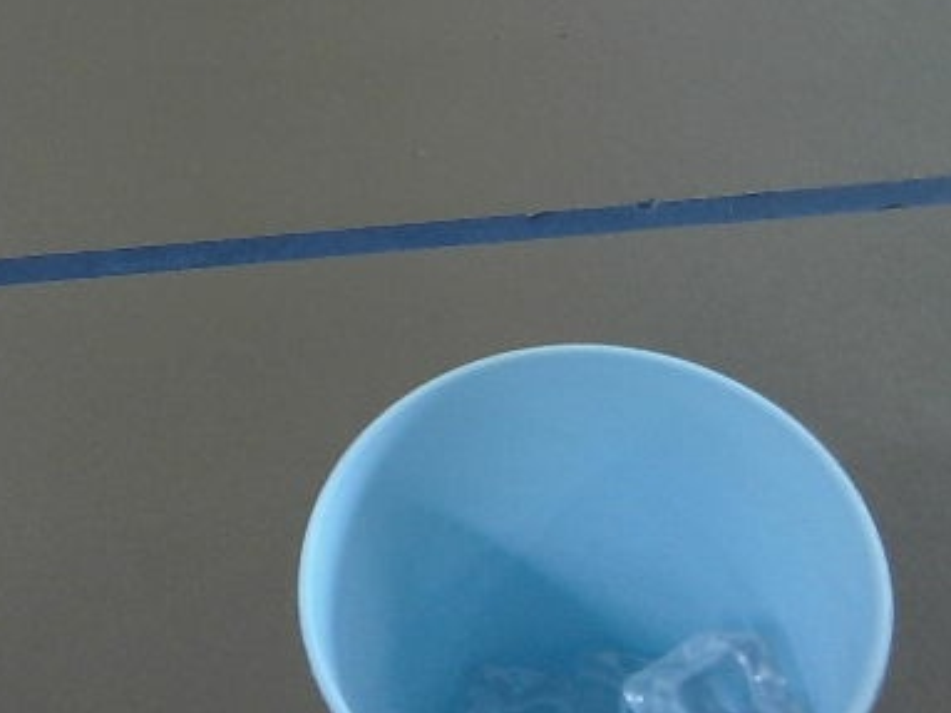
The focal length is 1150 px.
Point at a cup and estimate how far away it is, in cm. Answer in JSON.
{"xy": [559, 503], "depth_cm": 20.1}
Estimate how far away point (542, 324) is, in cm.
29.3
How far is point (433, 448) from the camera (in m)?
0.189
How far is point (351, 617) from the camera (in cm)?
18.3
